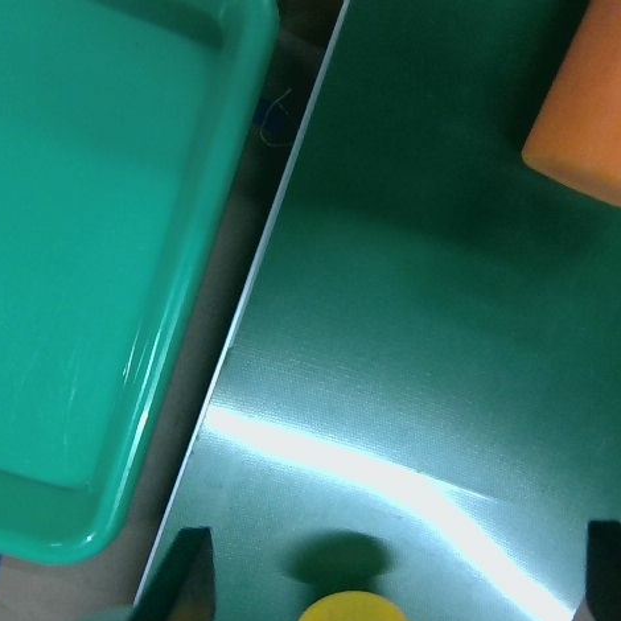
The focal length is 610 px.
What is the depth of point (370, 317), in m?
0.194
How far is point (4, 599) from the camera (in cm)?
28.0
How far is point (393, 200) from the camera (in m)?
0.187
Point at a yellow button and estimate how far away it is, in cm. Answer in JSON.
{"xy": [342, 613], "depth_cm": 19.8}
